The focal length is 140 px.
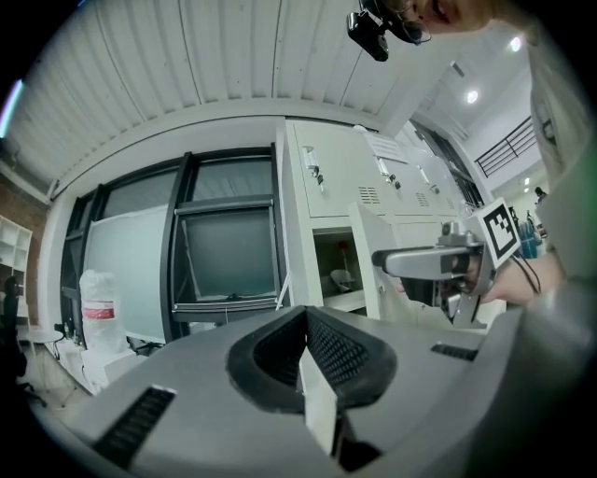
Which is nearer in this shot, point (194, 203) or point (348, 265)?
point (348, 265)

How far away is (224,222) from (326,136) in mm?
1043

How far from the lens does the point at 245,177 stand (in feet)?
4.364

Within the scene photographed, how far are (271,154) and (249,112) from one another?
0.466 metres

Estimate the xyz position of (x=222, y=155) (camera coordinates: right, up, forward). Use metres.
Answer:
(-0.833, 0.897, 1.275)

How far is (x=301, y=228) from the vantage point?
35.0 centimetres

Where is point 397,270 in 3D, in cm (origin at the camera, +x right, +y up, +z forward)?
(10.9, -3.5, 13.7)

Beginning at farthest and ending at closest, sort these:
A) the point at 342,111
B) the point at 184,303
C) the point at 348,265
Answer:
the point at 342,111, the point at 184,303, the point at 348,265

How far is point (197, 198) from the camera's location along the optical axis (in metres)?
1.209

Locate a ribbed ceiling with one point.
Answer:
(215, 66)

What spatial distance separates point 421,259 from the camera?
0.408ft

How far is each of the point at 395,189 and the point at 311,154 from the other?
0.335 metres

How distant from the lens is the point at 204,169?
128.6 cm

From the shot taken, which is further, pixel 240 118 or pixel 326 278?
pixel 240 118

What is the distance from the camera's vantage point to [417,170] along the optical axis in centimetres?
52.7

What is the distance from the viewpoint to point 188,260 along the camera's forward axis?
1.030 meters

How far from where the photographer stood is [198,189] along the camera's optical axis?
4.036 feet

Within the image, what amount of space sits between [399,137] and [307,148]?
1975mm
